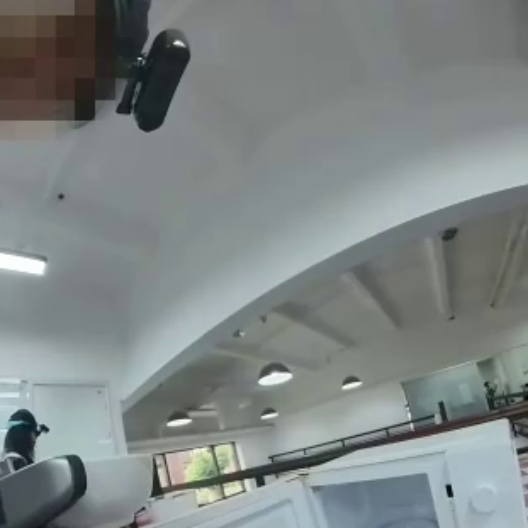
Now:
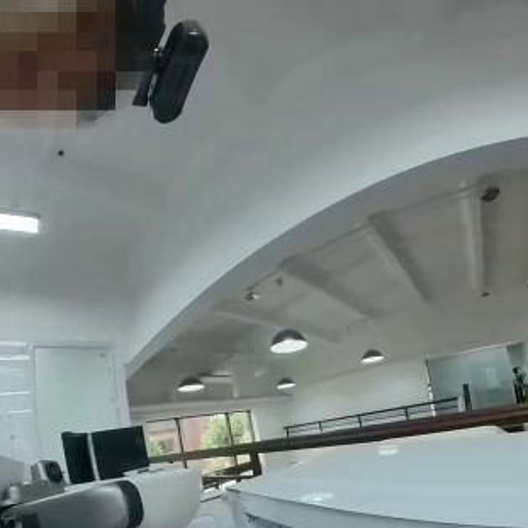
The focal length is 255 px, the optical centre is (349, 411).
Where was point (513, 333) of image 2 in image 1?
[482, 350]
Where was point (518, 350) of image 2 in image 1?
[488, 365]
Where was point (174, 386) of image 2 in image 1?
[162, 421]
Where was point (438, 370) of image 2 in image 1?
[415, 391]
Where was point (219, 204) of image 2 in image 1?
[214, 254]
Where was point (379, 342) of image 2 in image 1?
[357, 368]
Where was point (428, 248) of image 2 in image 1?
[397, 280]
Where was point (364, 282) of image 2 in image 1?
[339, 314]
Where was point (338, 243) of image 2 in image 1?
[315, 281]
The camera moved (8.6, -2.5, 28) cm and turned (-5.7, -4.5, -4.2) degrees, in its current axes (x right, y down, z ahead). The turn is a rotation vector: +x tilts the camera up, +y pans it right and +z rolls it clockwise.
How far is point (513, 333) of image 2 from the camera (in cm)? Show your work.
Same point in image 1: (482, 350)
Lens distortion: too large to triangulate
Estimated depth: about 553.4 cm
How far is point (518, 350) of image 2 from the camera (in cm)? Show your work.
Same point in image 1: (488, 365)
Lens distortion: too large to triangulate
Estimated depth: about 580.0 cm
